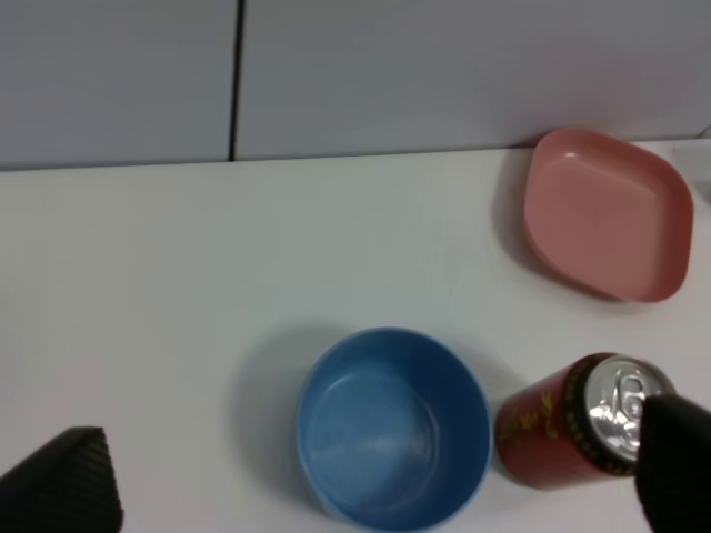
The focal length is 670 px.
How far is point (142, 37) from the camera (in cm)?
39.5
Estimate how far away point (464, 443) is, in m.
0.405
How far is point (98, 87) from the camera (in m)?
0.421
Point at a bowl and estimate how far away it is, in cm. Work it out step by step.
Location: (393, 419)
Edges: (297, 430), (491, 430)
Size in pixels = 491 - 297 = 194 px
Actual size ≈ 11.2 cm
Depth = focal length * actual size / size in pixels = 670 * 11.2 / 194 = 38.7 cm
